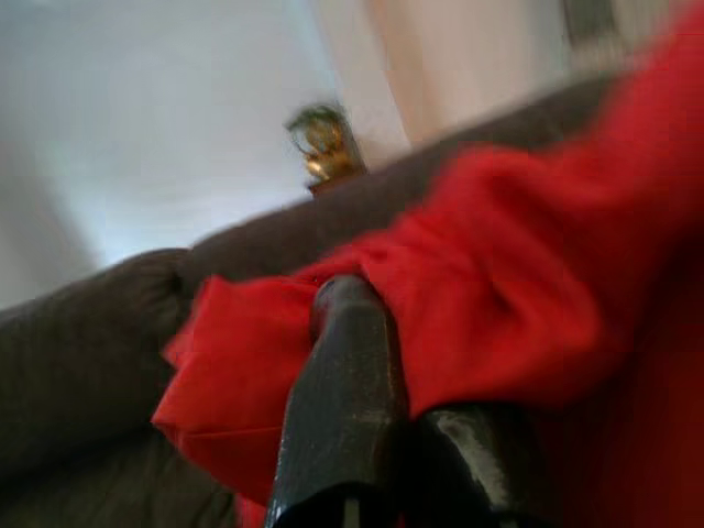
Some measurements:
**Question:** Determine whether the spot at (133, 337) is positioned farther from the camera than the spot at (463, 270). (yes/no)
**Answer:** yes

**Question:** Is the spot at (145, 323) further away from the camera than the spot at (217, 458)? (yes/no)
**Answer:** yes

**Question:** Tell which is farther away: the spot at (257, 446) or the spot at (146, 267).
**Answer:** the spot at (146, 267)

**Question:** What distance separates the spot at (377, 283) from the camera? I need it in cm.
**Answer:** roughly 7.9 cm

